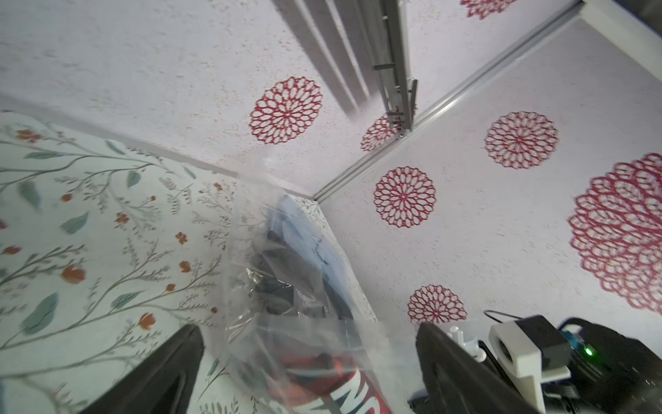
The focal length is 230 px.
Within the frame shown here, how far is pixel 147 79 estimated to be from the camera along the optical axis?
0.968 feet

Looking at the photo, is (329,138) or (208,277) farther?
(329,138)

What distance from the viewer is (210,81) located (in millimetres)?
340

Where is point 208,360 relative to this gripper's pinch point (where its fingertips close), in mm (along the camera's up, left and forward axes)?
(-108, 115, 155)

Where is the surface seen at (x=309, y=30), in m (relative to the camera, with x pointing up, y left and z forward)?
(0.251, 0.008, 0.356)

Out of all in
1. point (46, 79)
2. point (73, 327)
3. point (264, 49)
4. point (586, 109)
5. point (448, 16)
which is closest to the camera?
point (73, 327)

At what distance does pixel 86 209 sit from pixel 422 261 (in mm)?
835

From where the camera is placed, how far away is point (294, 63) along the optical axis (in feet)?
1.274

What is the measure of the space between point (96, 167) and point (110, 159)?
0.021 m

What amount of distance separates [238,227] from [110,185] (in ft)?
0.597

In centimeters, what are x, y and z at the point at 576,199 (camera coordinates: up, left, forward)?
(1.3, -71.0, 62.4)

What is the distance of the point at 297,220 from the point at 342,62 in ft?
1.144

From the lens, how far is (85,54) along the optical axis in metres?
0.245

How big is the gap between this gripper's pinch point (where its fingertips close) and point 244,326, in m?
0.251

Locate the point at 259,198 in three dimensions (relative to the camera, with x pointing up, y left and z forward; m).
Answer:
(0.013, 0.123, 0.516)

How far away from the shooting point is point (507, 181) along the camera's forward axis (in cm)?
69.6

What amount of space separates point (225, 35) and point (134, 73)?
4.73 inches

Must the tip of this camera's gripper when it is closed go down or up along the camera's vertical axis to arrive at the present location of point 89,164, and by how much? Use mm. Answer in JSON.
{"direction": "up", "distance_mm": 94}

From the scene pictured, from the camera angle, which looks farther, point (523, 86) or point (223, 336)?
point (523, 86)

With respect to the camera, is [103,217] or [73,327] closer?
[73,327]

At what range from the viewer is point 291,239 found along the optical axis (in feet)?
1.731

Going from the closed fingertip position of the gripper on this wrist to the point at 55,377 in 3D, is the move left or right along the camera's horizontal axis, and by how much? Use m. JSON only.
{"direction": "left", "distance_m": 0.185}

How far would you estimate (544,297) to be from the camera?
640mm

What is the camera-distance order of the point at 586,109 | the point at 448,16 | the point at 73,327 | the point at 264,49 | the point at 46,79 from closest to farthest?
the point at 73,327 < the point at 46,79 < the point at 264,49 < the point at 448,16 < the point at 586,109

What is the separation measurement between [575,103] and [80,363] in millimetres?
1078

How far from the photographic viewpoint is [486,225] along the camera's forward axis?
712mm

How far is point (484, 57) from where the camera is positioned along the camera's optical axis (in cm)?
66.1
